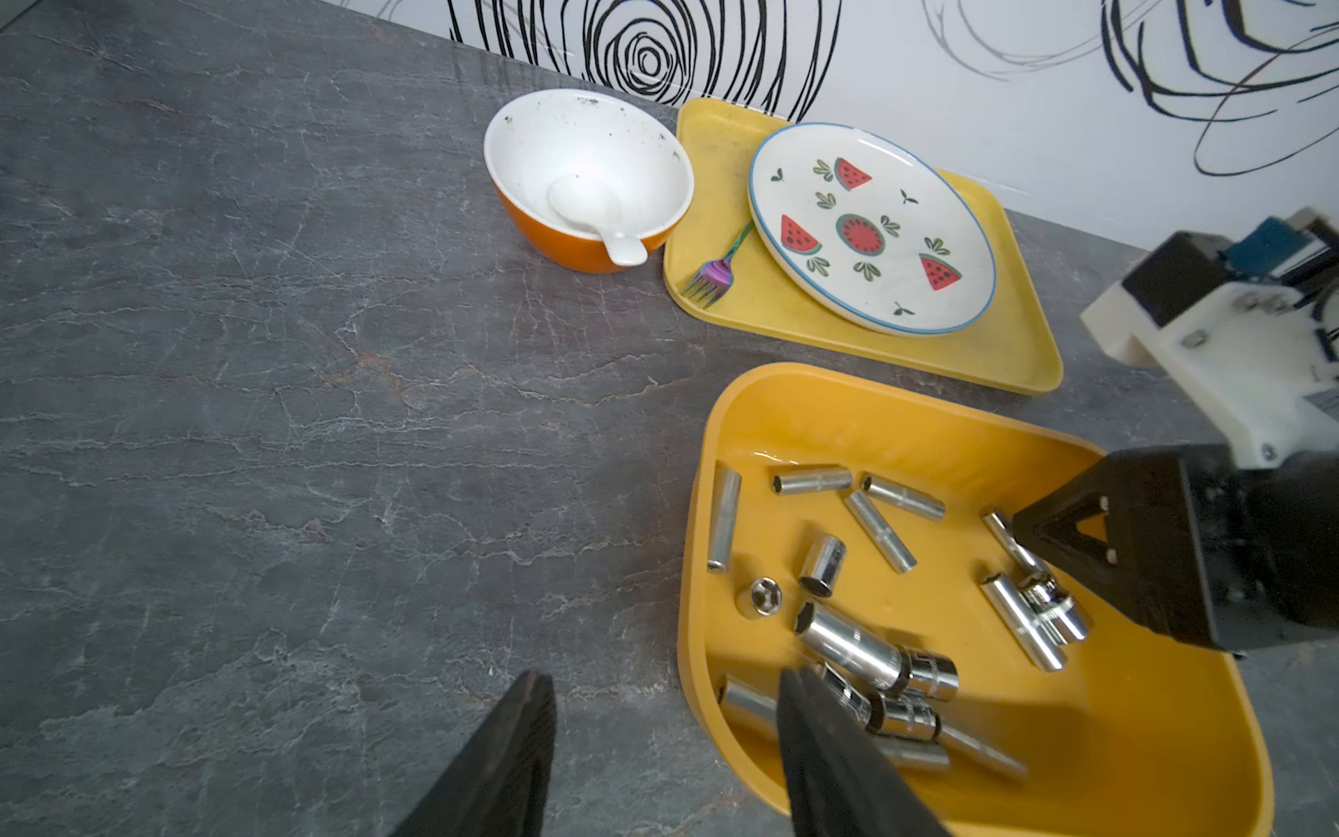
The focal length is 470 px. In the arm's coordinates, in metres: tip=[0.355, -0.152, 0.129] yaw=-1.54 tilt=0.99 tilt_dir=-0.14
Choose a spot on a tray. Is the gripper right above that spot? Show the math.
Tray: pixel (1132, 730)
Going straight down, the gripper lands at: (593, 695)
Gap right in the image: about 0.258 m
Gap up in the image: about -0.015 m
Image right, in the arm's axes = (cos(yaw), sin(yaw)) = (cos(-1.54), sin(-1.54)) = (0.031, -1.000)
Image up, in the arm's axes = (-sin(yaw), cos(yaw)) = (1.000, 0.031)
Move = gap right * image right + gap up * image up = 0.258 * (0.031, -1.000) + (-0.015) * (1.000, 0.031) = (-0.007, -0.258) m
New position = tip + move = (0.355, -0.152) + (-0.007, -0.258) = (0.348, -0.410) m
Length of the move = sqrt((-0.007)^2 + (-0.258)^2) = 0.258 m
Lined up (within 0.02 m)? 0.258 >= 0.02, so no
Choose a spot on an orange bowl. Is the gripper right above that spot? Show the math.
Orange bowl: pixel (555, 132)
Going straight down, the gripper lands at: (593, 695)
Gap right in the image: about -0.048 m
Gap up in the image: about 0.290 m
Image right, in the arm's axes = (cos(yaw), sin(yaw)) = (cos(-1.54), sin(-1.54)) = (0.031, -1.000)
Image up, in the arm's axes = (-sin(yaw), cos(yaw)) = (1.000, 0.031)
Move = gap right * image right + gap up * image up = -0.048 * (0.031, -1.000) + 0.290 * (1.000, 0.031) = (0.289, 0.057) m
New position = tip + move = (0.355, -0.152) + (0.289, 0.057) = (0.644, -0.095) m
Length of the move = sqrt(0.289^2 + 0.057^2) = 0.295 m
Lined up (within 0.02 m)? 0.295 >= 0.02, so no
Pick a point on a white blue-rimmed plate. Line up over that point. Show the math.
White blue-rimmed plate: pixel (872, 231)
Going straight down, the gripper lands at: (593, 695)
Gap right in the image: about 0.198 m
Gap up in the image: about 0.302 m
Image right, in the arm's axes = (cos(yaw), sin(yaw)) = (cos(-1.54), sin(-1.54)) = (0.031, -1.000)
Image up, in the arm's axes = (-sin(yaw), cos(yaw)) = (1.000, 0.031)
Move = gap right * image right + gap up * image up = 0.198 * (0.031, -1.000) + 0.302 * (1.000, 0.031) = (0.308, -0.189) m
New position = tip + move = (0.355, -0.152) + (0.308, -0.189) = (0.663, -0.341) m
Length of the move = sqrt(0.308^2 + (-0.189)^2) = 0.361 m
Already lined up (within 0.02 m)? 0.361 >= 0.02, so no
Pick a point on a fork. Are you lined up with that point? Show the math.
Fork: pixel (713, 280)
Going straight down, the gripper lands at: (593, 695)
Gap right in the image: about 0.064 m
Gap up in the image: about 0.228 m
Image right, in the arm's axes = (cos(yaw), sin(yaw)) = (cos(-1.54), sin(-1.54)) = (0.031, -1.000)
Image up, in the arm's axes = (-sin(yaw), cos(yaw)) = (1.000, 0.031)
Move = gap right * image right + gap up * image up = 0.064 * (0.031, -1.000) + 0.228 * (1.000, 0.031) = (0.230, -0.057) m
New position = tip + move = (0.355, -0.152) + (0.230, -0.057) = (0.585, -0.209) m
Length of the move = sqrt(0.230^2 + (-0.057)^2) = 0.237 m
Lined up (within 0.02 m)? 0.237 >= 0.02, so no
